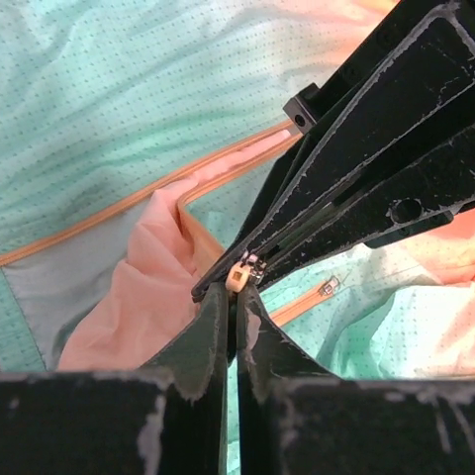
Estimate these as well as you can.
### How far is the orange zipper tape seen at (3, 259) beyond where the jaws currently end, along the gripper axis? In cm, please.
~6.8 cm.

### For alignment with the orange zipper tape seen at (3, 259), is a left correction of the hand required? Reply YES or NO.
YES.

